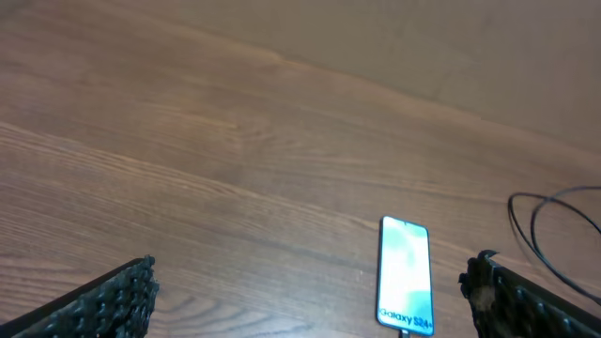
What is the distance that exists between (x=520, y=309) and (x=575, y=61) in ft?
2.509

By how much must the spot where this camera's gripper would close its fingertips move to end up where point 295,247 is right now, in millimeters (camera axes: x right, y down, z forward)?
(-7, 72, 319)

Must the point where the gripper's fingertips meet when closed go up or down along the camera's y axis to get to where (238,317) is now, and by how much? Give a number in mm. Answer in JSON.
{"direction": "down", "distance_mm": 136}

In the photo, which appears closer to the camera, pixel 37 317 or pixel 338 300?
pixel 37 317

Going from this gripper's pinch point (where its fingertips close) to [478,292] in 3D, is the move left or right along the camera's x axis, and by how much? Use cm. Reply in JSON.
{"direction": "right", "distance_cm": 5.3}

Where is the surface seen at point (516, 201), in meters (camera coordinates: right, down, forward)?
(0.404, 0.060, 0.568)

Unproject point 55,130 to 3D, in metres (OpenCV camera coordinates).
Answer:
(-0.356, -0.056, 0.438)

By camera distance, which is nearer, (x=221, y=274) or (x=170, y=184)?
(x=221, y=274)

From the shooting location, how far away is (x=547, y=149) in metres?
0.694

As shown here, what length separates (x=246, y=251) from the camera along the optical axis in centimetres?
39.5

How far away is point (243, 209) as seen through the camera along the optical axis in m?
0.430

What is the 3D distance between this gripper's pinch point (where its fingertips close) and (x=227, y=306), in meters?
0.297

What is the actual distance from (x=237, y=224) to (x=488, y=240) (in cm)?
40.5

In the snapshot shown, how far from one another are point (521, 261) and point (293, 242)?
376mm

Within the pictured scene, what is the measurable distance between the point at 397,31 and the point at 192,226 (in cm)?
53.5

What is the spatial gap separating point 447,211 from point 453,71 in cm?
32.7

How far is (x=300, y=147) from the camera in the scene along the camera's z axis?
20.69 inches

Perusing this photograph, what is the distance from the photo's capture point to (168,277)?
35.6cm

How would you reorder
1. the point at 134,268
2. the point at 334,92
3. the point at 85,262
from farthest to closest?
the point at 334,92, the point at 85,262, the point at 134,268

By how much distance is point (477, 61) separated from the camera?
63.2 cm

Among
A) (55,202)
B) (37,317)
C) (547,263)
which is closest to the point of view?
(37,317)

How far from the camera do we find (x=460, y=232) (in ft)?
1.621

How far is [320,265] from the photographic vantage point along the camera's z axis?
407mm

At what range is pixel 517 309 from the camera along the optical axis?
0.240 ft

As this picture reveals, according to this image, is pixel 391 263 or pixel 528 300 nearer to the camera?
pixel 528 300

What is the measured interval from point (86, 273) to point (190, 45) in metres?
0.473

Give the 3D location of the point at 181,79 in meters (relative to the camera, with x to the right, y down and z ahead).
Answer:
(-0.221, -0.167, 0.562)
